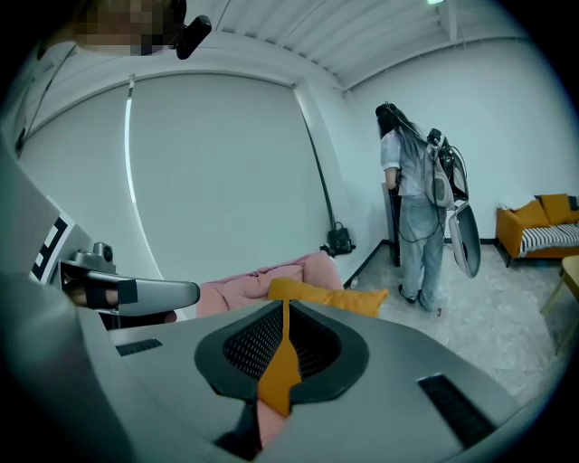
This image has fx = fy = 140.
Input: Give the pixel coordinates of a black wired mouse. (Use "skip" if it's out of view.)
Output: skip
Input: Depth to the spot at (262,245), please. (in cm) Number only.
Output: 106.1
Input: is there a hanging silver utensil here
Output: nope
